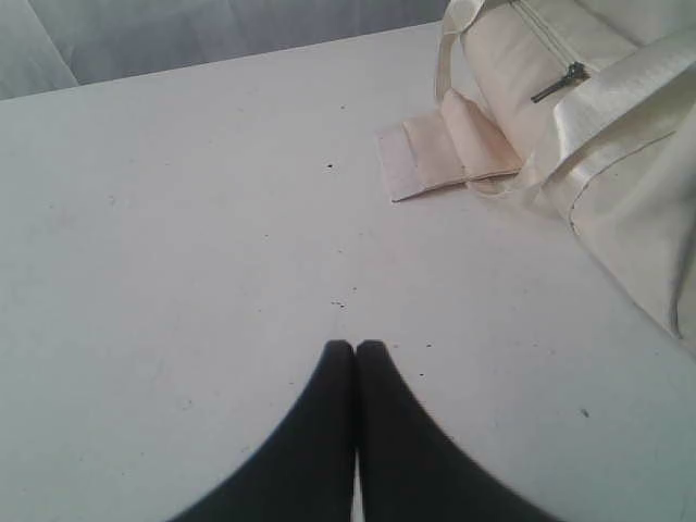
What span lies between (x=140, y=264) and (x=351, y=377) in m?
0.336

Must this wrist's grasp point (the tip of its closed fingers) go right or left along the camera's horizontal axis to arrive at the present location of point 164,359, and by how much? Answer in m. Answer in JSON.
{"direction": "left", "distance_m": 0.110}

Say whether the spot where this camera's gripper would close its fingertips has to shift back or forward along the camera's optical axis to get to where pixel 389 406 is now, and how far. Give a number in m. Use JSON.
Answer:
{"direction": "back", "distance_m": 0.032}

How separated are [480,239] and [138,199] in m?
0.295

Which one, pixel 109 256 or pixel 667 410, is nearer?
pixel 667 410

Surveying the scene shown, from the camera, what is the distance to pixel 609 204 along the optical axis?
29.2 centimetres

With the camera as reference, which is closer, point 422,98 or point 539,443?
point 539,443

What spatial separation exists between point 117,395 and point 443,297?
19.5 centimetres

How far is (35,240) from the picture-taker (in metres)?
0.444

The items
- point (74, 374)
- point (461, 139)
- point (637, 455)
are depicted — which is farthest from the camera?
point (461, 139)

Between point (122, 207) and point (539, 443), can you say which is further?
point (122, 207)

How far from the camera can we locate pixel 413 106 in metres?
0.511

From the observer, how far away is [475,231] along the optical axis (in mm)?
362

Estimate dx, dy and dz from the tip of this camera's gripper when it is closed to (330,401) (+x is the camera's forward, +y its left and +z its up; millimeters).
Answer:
(-31, 4, 5)

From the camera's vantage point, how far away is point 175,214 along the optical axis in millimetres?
439

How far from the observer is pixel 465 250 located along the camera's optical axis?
349 millimetres

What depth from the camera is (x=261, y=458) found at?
2.90 inches

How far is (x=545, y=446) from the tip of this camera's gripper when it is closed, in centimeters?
16.4

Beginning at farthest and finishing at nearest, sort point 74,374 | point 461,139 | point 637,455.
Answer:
1. point 461,139
2. point 74,374
3. point 637,455

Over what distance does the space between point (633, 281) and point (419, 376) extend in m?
0.116

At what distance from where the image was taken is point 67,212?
0.471m

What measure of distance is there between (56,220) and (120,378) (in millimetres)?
214

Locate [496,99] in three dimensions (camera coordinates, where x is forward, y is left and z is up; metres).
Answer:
(0.419, -0.117, 0.107)

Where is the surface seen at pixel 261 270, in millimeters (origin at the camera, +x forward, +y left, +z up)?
(368, 58, -23)

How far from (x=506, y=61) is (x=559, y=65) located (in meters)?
0.053

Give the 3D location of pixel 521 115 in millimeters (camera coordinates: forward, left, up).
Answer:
(380, -124, 85)

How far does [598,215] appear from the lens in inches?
11.64
